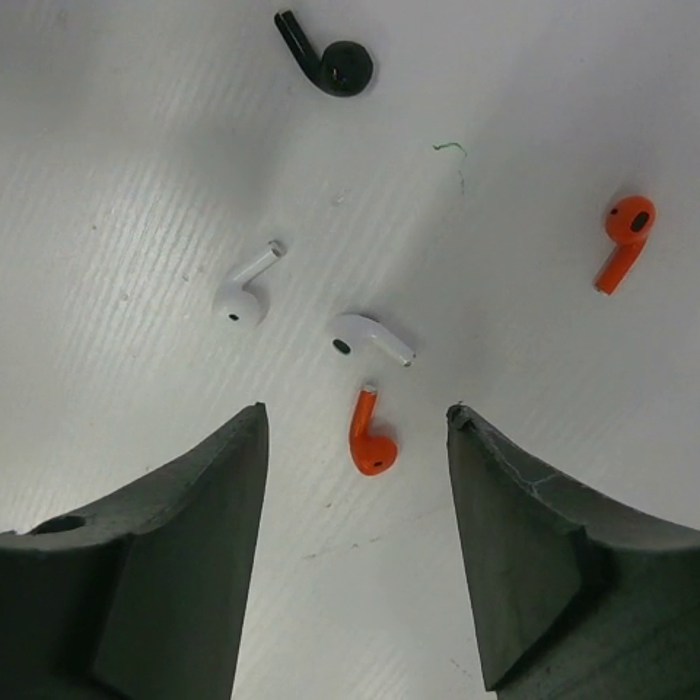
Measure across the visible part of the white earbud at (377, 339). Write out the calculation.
Physical size ≈ 2.8 cm
Endpoints: (329, 330), (409, 346)
Size in pixels = √((409 − 329)² + (346 − 330)²) = 82 px
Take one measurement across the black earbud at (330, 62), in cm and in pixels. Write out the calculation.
Physical size ≈ 2.8 cm
Endpoints: (285, 40), (369, 81)
Size in pixels = √((369 − 285)² + (81 − 40)²) = 93 px
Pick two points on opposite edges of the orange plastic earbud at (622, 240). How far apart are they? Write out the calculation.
Physical size ≈ 3.1 cm
Endpoints: (602, 290), (640, 196)
Size in pixels = √((640 − 602)² + (290 − 196)²) = 101 px
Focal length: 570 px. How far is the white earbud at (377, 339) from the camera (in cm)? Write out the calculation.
Distance from the camera = focal length × physical size / size in pixels = 570 × 2.8 / 82 = 19.5 cm
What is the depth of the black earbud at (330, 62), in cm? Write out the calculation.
Distance from the camera = focal length × physical size / size in pixels = 570 × 2.8 / 93 = 17.2 cm
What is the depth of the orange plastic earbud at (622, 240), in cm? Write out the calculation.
Distance from the camera = focal length × physical size / size in pixels = 570 × 3.1 / 101 = 17.5 cm
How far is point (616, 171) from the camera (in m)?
0.180
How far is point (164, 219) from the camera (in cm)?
18.9
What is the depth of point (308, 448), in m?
0.213
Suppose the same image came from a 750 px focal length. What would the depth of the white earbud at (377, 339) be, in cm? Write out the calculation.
Distance from the camera = focal length × physical size / size in pixels = 750 × 2.8 / 82 = 25.6 cm
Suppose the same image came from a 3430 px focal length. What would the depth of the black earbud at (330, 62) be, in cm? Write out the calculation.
Distance from the camera = focal length × physical size / size in pixels = 3430 × 2.8 / 93 = 103.3 cm
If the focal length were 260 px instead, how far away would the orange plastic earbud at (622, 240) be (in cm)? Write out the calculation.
Distance from the camera = focal length × physical size / size in pixels = 260 × 3.1 / 101 = 8.0 cm
